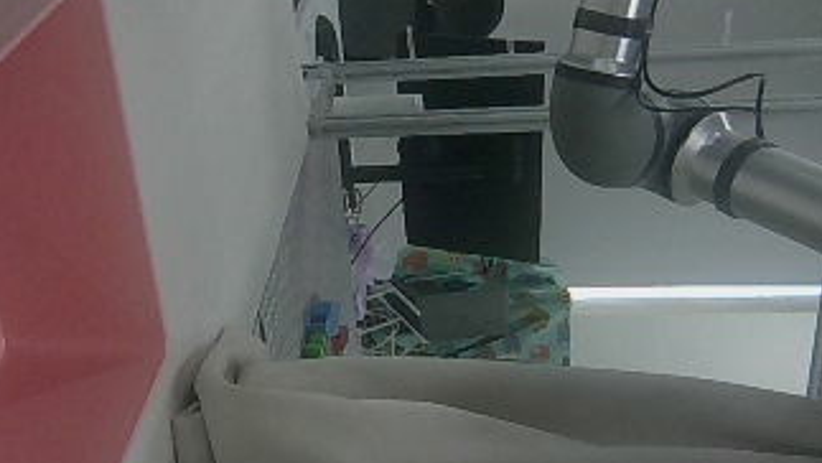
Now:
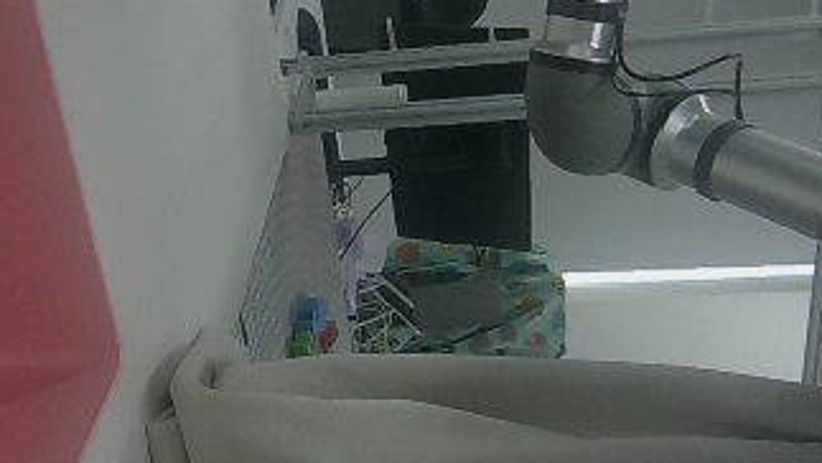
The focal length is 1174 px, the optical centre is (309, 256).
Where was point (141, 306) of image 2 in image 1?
[170, 301]
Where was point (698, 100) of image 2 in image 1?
[719, 117]
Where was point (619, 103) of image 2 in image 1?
[643, 117]
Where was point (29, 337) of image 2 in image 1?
[76, 325]
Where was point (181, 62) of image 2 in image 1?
[213, 63]
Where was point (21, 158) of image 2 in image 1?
[80, 150]
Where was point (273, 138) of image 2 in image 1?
[294, 142]
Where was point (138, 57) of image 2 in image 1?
[175, 56]
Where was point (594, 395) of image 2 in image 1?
[612, 404]
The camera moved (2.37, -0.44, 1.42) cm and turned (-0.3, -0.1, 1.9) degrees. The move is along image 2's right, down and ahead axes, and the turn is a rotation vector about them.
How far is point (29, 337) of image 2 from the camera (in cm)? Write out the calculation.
Match in image 1: (76, 325)
Lens distortion: small
With the camera's turn undone = (76, 325) rotated by (0.3, 0.1, -1.9) degrees = (81, 326)
Parallax in x = 81 - 29 = 52 px
Pixels from centre = 81 - 309 = -228 px
Depth = (focal length * move right - pixels from centre * move ahead) / parallax = (1174 * 2.37 - (-228) * 1.42) / 52 = (2782.38 - (-323.76)) / 52 = 3106.14 / 52 = 59.7 cm
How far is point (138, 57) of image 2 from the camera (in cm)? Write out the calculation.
Match in image 1: (175, 56)
Lens distortion: small
With the camera's turn undone = (175, 56) rotated by (0.3, 0.1, -1.9) degrees = (170, 54)
Parallax in x = 170 - 138 = 32 px
Pixels from centre = 170 - 309 = -139 px
Depth = (focal length * move right - pixels from centre * move ahead) / parallax = (1174 * 2.37 - (-139) * 1.42) / 32 = (2782.38 - (-197.38)) / 32 = 2979.76 / 32 = 93.1 cm
